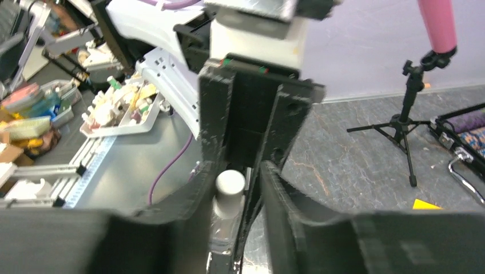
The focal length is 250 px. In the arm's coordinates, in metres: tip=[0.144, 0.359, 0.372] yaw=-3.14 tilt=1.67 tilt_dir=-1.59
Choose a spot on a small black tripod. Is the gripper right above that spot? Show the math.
Small black tripod: pixel (435, 60)
Spot straight below the gripper: (248, 194)
Offset right in the image ≈ 0.295 m
Offset up in the image ≈ 0.280 m
Image right, in the arm's axes = (cos(yaw), sin(yaw)) = (cos(-3.14), sin(-3.14)) = (-1.000, -0.002)
Image up, in the arm's axes = (-sin(yaw), cos(yaw)) = (0.002, -1.000)
Move = offset right × image right + offset up × image up = 0.295 × (-1.000, -0.002) + 0.280 × (0.002, -1.000) = (-0.294, -0.281) m
Goal = tip + move = (0.144, 0.359) + (-0.294, -0.281) = (-0.150, 0.078) m
Length of the move = √((-0.294)² + (-0.281)²) = 0.407 m
Lined up (within 0.02 m)? 0.407 ≥ 0.02, so no
